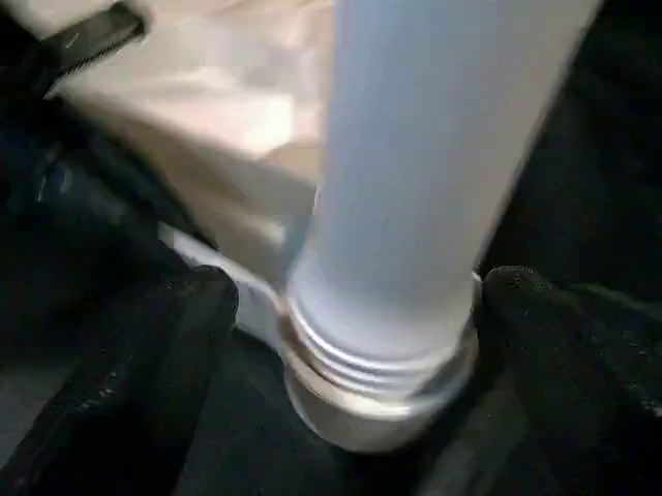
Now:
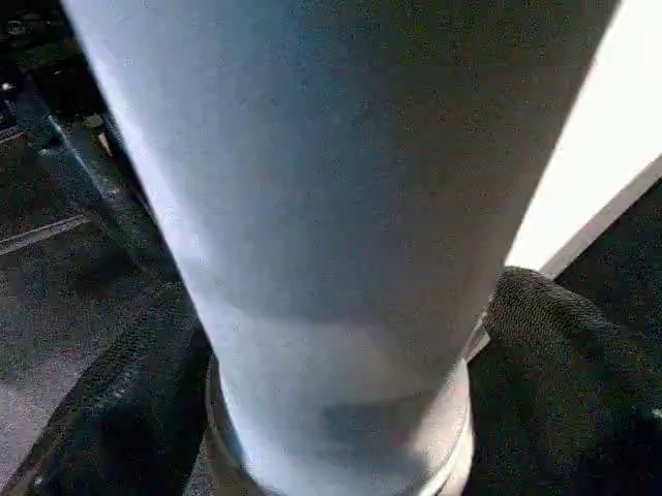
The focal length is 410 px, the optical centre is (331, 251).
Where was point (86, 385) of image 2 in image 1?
on the gripper
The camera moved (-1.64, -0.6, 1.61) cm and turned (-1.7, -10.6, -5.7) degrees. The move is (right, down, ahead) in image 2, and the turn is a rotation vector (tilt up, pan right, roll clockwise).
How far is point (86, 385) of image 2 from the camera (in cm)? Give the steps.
In image 1: it moves with the camera, so can't triangulate
Estimated depth ≈ 6.2 cm
